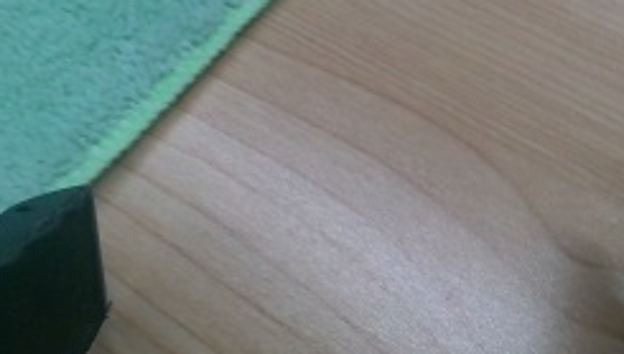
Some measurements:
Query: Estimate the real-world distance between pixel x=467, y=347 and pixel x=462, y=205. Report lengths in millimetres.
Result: Around 27 millimeters.
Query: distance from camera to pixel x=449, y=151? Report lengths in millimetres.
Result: Around 114 millimeters.
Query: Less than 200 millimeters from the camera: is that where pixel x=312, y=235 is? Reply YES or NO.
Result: YES.
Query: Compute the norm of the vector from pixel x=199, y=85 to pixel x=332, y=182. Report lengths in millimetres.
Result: Around 37 millimeters.
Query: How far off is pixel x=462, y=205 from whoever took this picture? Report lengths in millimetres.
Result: Around 109 millimeters.
